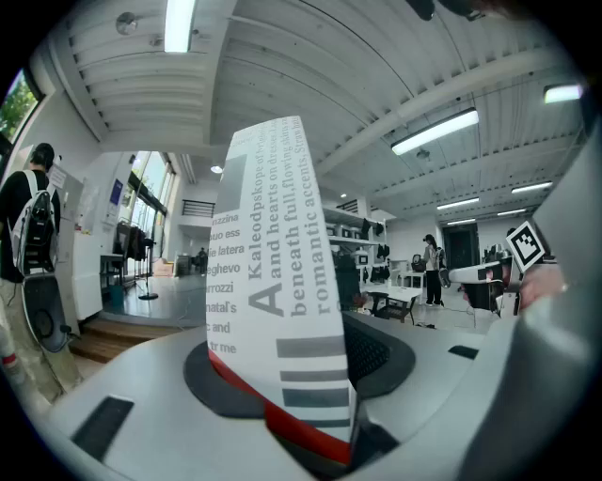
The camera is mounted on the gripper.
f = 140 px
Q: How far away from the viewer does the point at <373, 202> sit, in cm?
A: The depth of the point at <373, 202> is 371.7 cm.
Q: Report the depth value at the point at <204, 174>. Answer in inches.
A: From where the picture was taken, the point at <204, 174> is about 244.2 in away.
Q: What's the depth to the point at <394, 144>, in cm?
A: The point at <394, 144> sits 145.4 cm from the camera.
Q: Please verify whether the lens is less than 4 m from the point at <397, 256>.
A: no
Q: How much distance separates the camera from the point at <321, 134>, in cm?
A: The camera is separated from the point at <321, 134> by 180.9 cm.
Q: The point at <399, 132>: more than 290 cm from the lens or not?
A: no
